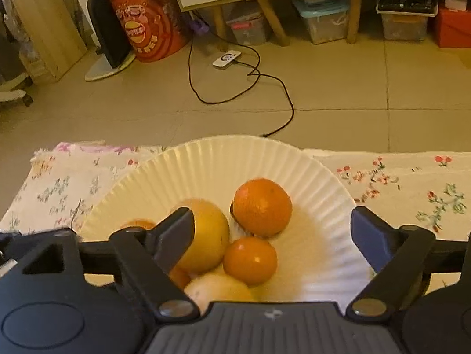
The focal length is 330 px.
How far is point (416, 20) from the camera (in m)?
0.867
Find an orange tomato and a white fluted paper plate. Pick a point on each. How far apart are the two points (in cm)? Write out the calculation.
Orange tomato: pixel (249, 257), depth ≈ 18.4 cm
White fluted paper plate: pixel (320, 263), depth ≈ 18.2 cm
Gap in the image plane ≈ 4.2 cm
Depth gap = 18.4 - 18.2 = 0.2 cm
Straight-line distance = √(gap in the image plane² + depth gap²) = √(4.2² + 0.2²) = 4.2 cm
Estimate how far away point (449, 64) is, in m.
0.816
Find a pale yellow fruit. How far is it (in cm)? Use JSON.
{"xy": [210, 287], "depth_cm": 16.5}
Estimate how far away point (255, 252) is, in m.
0.186
